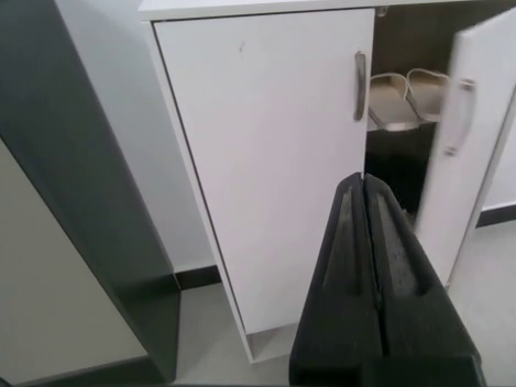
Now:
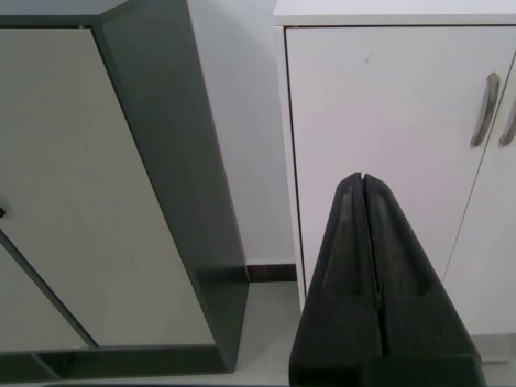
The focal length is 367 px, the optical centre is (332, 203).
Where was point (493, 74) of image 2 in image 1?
[358, 52]
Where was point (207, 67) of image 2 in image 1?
[94, 73]
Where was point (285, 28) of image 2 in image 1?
[153, 22]
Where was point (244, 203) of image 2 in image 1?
[161, 210]
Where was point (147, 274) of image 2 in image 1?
[57, 292]
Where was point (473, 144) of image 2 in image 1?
[356, 118]
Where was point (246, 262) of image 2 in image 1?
[174, 269]
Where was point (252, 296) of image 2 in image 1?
[186, 303]
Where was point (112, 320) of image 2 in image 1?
[24, 351]
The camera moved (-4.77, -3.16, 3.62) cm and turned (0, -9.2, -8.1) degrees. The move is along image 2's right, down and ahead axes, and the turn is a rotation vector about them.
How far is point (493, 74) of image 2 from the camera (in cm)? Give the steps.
Match in image 1: (358, 52)
Lens distortion: small
With the camera's turn undone = (358, 52) rotated by (0, 9.2, 8.1) degrees = (440, 57)
Parallax in x = 440 − 493 = -53 px
Pixels from centre = 440 − 332 = 108 px
Depth = (focal length × move right − pixels from centre × move ahead) / parallax = (367 × (-4.77) − 108 × 3.62) / (-53) = (-1750.59 − 390.96) / (-53) = -2141.55 / (-53) = 40.4 cm
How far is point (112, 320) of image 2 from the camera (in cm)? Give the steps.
Match in image 1: (24, 351)
Lens distortion: small
With the camera's turn undone = (24, 351) rotated by (0, 9.2, 8.1) degrees = (98, 298)
Parallax in y = 298 − 320 = -22 px
Pixels from centre = 298 − 203 = 95 px
Depth = (focal length × move down − pixels from centre × move ahead) / parallax = (367 × (-3.16) − 95 × 3.62) / (-22) = (-1159.72 − 343.9) / (-22) = -1503.62 / (-22) = 68.3 cm
